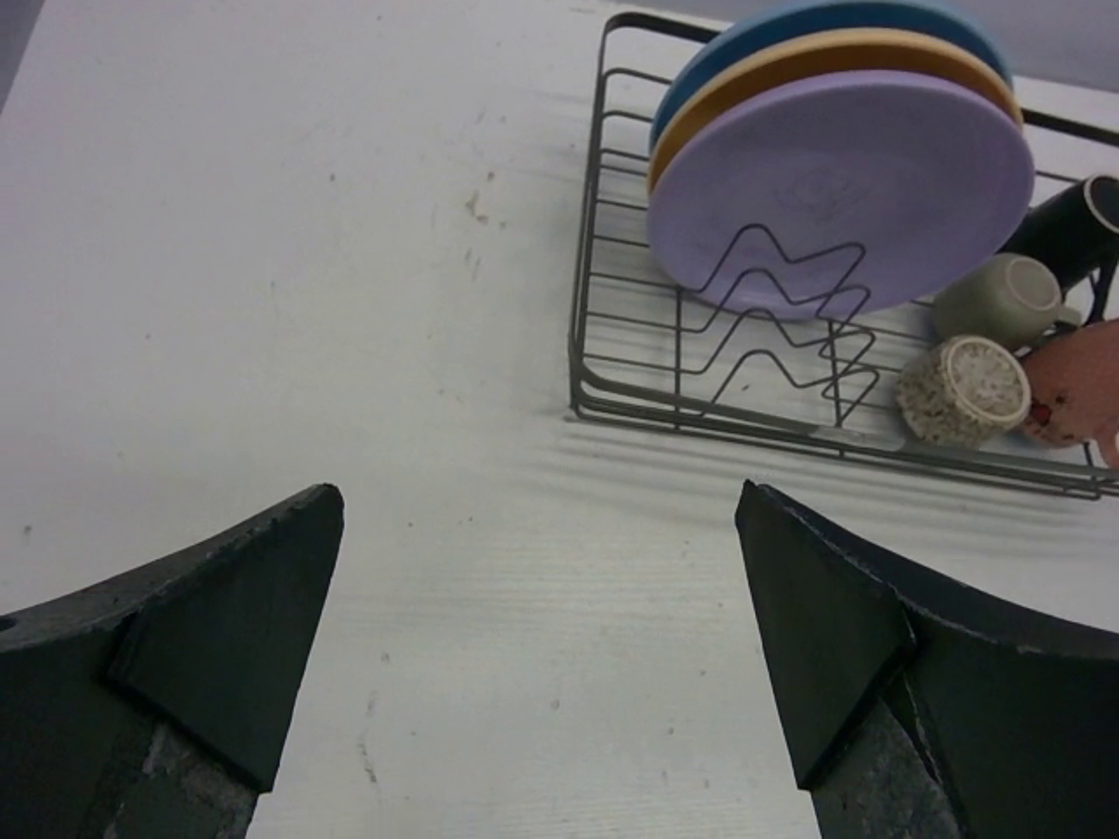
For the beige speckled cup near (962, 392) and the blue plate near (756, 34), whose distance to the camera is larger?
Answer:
Probably the beige speckled cup.
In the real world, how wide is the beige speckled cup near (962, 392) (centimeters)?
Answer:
About 7.6 cm across.
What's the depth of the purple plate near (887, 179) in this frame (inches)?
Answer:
Estimated at 13.8 in.
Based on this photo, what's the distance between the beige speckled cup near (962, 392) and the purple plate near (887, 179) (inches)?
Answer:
About 5.7 in apart.
